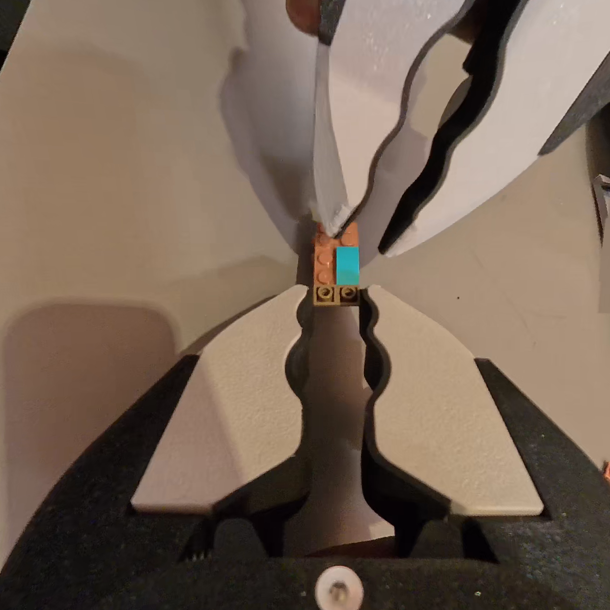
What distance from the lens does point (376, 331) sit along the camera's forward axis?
0.101 m

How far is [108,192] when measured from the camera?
0.495 ft

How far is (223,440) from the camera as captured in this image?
74 millimetres

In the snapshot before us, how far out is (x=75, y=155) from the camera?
15.2 centimetres

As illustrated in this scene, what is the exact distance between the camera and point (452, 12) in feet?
0.307

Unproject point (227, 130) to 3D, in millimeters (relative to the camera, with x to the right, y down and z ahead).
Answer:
(-31, -72, 174)

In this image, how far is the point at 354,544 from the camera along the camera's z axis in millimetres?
134

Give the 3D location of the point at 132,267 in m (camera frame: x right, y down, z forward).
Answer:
(-0.059, -0.012, 0.145)

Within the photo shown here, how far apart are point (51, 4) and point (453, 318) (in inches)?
8.15

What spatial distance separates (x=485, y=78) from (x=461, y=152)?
0.020 metres

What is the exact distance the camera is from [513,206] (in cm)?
21.1

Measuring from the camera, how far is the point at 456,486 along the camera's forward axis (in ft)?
0.207

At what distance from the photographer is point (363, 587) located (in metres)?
0.048

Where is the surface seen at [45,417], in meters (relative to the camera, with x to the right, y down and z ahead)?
(-0.076, 0.034, 0.124)
